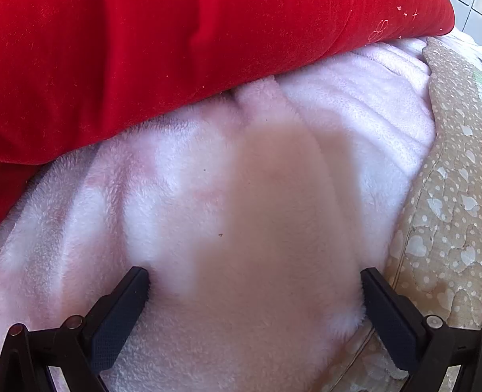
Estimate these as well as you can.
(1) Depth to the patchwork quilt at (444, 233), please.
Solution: Maybe 9.7cm.
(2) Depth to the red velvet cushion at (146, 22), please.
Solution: Maybe 7.4cm.
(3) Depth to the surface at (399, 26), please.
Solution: Maybe 17.8cm.
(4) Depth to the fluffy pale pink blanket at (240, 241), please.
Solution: Maybe 10.6cm.
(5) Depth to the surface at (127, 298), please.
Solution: Maybe 8.0cm.
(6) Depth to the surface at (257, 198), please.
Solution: Maybe 11.4cm.
